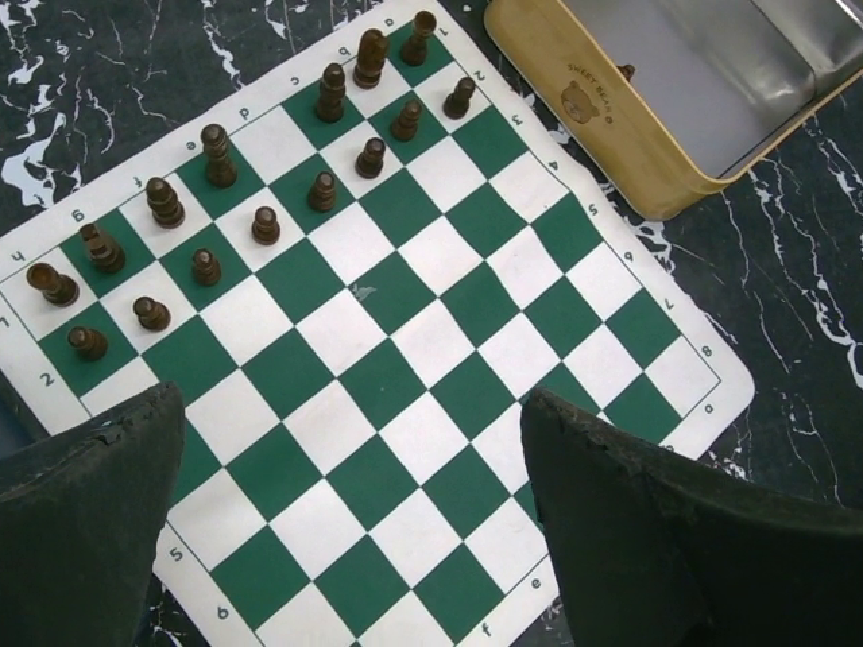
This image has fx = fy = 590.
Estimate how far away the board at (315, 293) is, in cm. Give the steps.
Physical size ≈ 33.3 cm
Opposite edges: (186, 124), (551, 602)
Size in pixels = √((551 − 186)² + (602 − 124)²) = 601 px
Distance = focal length × physical size ÷ size in pixels = 590 × 33.3 ÷ 601 = 32.7 cm
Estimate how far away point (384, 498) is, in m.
0.309
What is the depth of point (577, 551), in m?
0.110
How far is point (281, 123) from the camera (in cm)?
34.1
